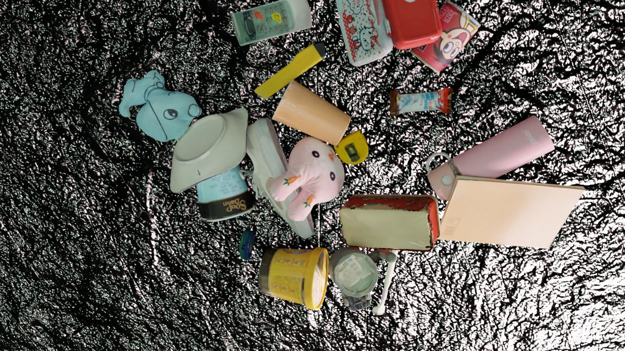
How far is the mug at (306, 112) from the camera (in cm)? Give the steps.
Edge pixels: (281, 98), (346, 130)
True span ≈ 12.6 cm
Span in the image = sqrt((346 - 281)^2 + (130 - 98)^2) = 72 px
Focal length ≈ 450 px
Distance = focal length * true span / span in the image = 450 * 12.6 / 72 = 78.8 cm
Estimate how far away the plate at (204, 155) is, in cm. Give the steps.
Edge pixels: (245, 108), (172, 191)
True span ≈ 19.5 cm
Span in the image = sqrt((245 - 172)^2 + (191 - 108)^2) = 111 px
Distance = focal length * true span / span in the image = 450 * 19.5 / 111 = 79.1 cm
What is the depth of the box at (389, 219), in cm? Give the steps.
Edge pixels: (340, 221), (439, 223)
True span ≈ 17.7 cm
Span in the image = sqrt((439 - 340)^2 + (223 - 221)^2) = 99 px
Distance = focal length * true span / span in the image = 450 * 17.7 / 99 = 80.5 cm
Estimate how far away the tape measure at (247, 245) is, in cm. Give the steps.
Edge pixels: (250, 230), (242, 259)
True span ≈ 6.2 cm
Span in the image = sqrt((250 - 242)^2 + (259 - 230)^2) = 30 px
Distance = focal length * true span / span in the image = 450 * 6.2 / 30 = 93.0 cm
